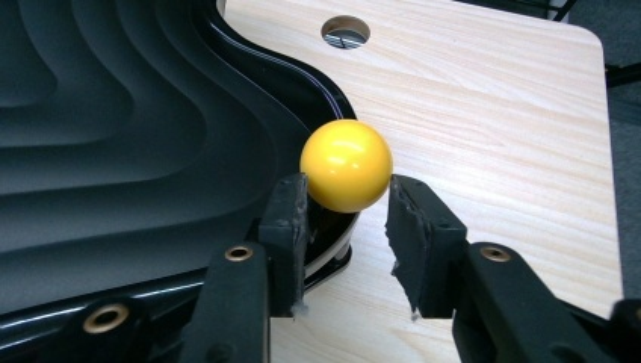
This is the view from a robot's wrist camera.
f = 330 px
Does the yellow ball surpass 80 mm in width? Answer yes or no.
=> No.
